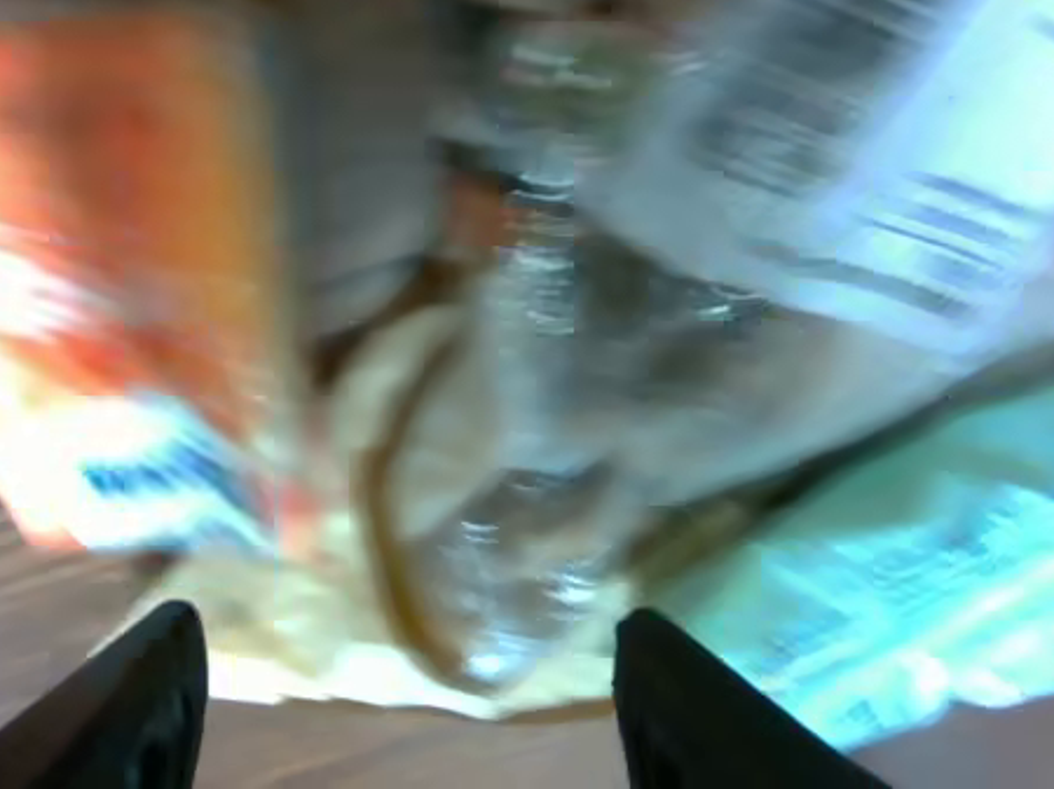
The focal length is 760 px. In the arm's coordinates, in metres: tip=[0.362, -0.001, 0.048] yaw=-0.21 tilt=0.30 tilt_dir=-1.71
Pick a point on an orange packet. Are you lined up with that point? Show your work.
Orange packet: at (31, 158)
Spot straight below the gripper: (413, 429)
Offset right in the picture ≈ -0.040 m
Offset up in the picture ≈ 0.053 m
Picture right, in the arm's axes = (cos(yaw), sin(yaw)) = (cos(-0.21), sin(-0.21)) = (0.978, -0.208)
Picture up, in the arm's axes = (-sin(yaw), cos(yaw)) = (0.208, 0.978)
Move = offset right × picture right + offset up × picture up = -0.040 × (0.978, -0.208) + 0.053 × (0.208, 0.978) = (-0.028, 0.060) m
Target = tip + move = (0.362, -0.001) + (-0.028, 0.060) = (0.334, 0.059) m
Length of the move = √((-0.028)² + 0.060²) = 0.066 m
Lined up (within 0.02 m)? 0.066 ≥ 0.02, so no
